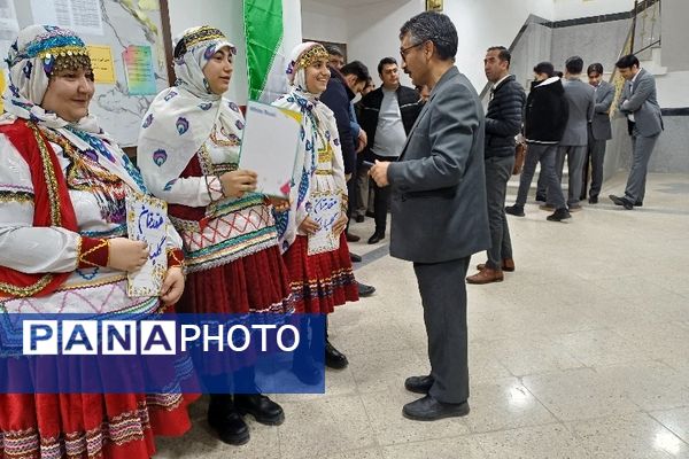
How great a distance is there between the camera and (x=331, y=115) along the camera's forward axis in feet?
7.18

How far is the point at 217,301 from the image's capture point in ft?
5.45

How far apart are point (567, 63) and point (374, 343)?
4.12 m

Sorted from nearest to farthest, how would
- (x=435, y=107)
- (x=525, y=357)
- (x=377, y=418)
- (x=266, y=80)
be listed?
1. (x=435, y=107)
2. (x=377, y=418)
3. (x=525, y=357)
4. (x=266, y=80)

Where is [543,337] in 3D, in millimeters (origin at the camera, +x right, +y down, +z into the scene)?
(1064, 579, 2520)

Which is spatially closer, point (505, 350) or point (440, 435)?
point (440, 435)

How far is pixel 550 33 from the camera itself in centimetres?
873

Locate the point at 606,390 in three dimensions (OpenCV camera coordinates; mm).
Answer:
(1129, 694, 2031)

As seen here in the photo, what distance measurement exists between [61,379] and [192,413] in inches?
35.7

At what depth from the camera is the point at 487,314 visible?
284 centimetres

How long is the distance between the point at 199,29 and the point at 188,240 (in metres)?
0.71

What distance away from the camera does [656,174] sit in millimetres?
7488

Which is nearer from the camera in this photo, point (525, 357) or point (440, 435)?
point (440, 435)

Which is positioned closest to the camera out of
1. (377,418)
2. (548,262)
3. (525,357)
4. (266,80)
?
(377,418)

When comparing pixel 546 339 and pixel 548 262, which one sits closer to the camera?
pixel 546 339

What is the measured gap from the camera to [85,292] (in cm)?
123

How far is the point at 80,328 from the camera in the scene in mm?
1224

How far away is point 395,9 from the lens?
5855 mm

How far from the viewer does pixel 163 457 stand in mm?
1743

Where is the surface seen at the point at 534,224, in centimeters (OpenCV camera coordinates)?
(196, -5, 488)

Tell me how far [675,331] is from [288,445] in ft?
7.06

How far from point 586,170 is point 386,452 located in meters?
5.39

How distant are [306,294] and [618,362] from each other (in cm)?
152
